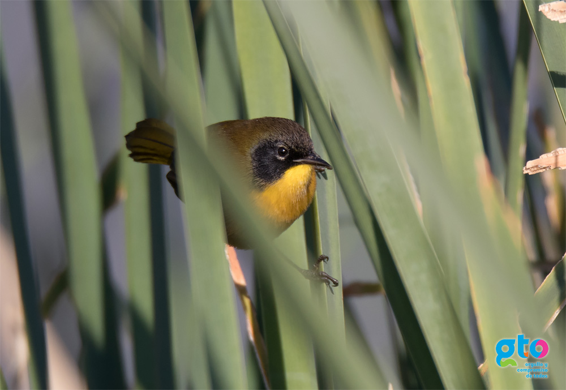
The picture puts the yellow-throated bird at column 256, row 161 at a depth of 356 mm.
